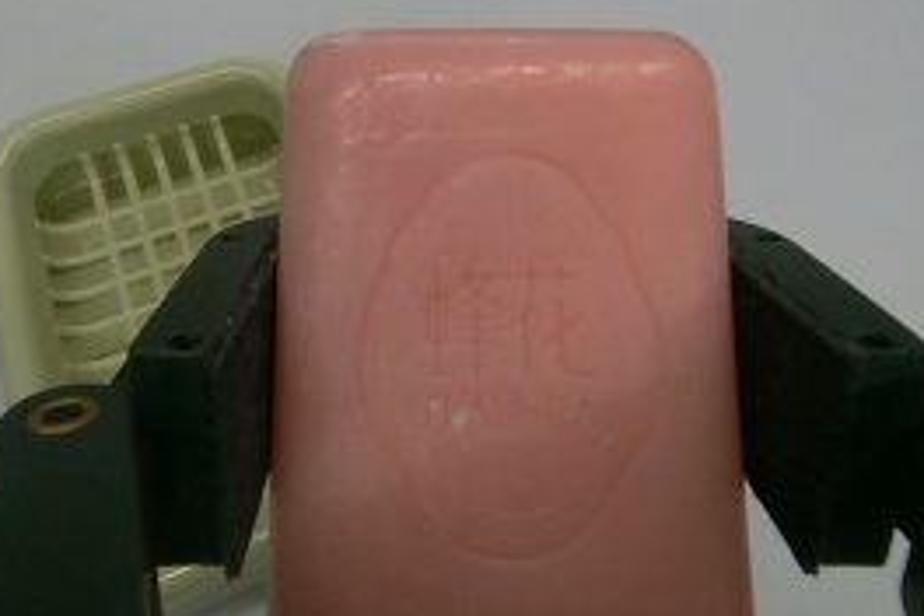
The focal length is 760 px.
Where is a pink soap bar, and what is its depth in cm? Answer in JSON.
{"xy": [509, 484], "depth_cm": 7.2}
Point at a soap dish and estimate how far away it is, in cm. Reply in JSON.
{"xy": [117, 176], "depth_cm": 20.4}
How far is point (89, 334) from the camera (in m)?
0.181
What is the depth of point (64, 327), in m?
0.180
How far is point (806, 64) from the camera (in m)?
0.255
